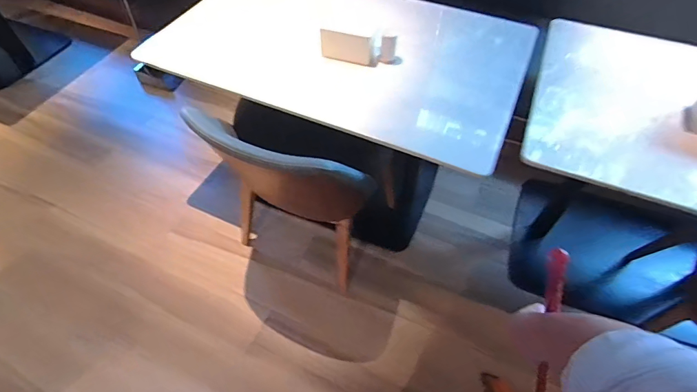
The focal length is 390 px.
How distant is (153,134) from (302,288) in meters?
1.375

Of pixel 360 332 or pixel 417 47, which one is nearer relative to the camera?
pixel 360 332

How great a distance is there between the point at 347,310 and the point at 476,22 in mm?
1296

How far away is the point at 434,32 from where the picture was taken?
1799 millimetres

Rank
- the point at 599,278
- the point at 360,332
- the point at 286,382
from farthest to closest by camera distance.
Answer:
the point at 599,278 > the point at 360,332 > the point at 286,382

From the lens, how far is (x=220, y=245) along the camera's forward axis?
1777 millimetres

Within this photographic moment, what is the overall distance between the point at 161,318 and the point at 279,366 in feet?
1.818

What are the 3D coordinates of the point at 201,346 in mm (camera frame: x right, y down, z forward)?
(-580, 594, 1533)

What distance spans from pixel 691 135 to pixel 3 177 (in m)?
3.002

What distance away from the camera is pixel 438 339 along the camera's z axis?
1560mm

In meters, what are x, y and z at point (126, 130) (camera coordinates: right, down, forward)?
(-1.346, -0.399, 2.353)

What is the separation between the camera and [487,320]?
154.1cm

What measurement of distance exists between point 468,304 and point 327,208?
0.718 meters

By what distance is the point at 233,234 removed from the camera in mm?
1810

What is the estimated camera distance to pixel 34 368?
1.470 metres

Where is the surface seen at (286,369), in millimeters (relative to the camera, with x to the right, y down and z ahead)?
(-236, 658, 1469)

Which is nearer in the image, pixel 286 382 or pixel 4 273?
pixel 286 382

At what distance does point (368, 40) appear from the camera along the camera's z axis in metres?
1.258

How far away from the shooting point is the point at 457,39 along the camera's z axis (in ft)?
5.723

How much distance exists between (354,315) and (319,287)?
191 millimetres

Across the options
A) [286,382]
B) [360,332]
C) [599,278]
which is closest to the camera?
[286,382]

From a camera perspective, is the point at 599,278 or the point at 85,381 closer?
the point at 85,381

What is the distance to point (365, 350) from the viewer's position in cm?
156.7
